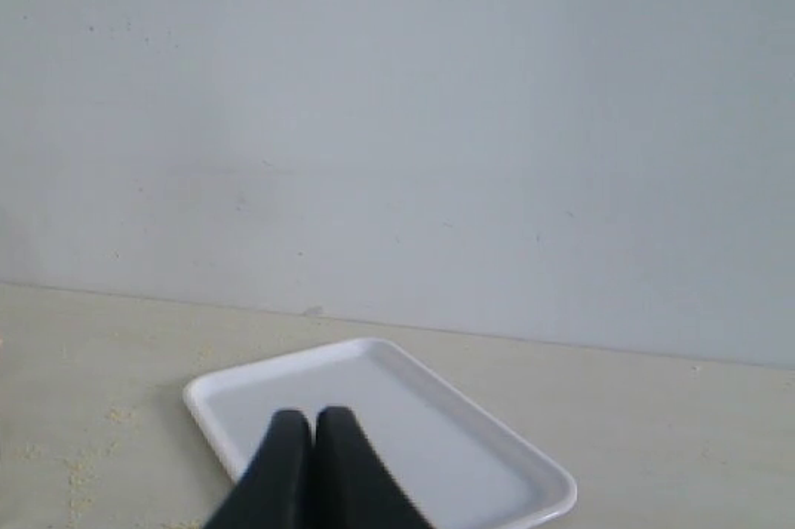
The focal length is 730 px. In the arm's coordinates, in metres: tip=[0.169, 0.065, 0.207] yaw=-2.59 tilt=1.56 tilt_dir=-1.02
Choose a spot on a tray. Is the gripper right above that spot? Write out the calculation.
Tray: at (439, 436)
Spot straight below the gripper: below the picture
Gap right in the picture ≈ 0.085 m
Gap up in the picture ≈ 0.352 m
Picture right, in the arm's axes = (cos(yaw), sin(yaw)) = (cos(-2.59), sin(-2.59)) = (-0.852, -0.524)
Picture up, in the arm's axes = (-sin(yaw), cos(yaw)) = (0.524, -0.852)
Move = gap right × picture right + gap up × picture up = 0.085 × (-0.852, -0.524) + 0.352 × (0.524, -0.852) = (0.112, -0.344) m
Goal = tip + move = (0.169, 0.065) + (0.112, -0.344) = (0.281, -0.279) m
Length of the move = √(0.112² + (-0.344)²) = 0.362 m
Lined up (within 0.02 m)? 0.362 ≥ 0.02, so no
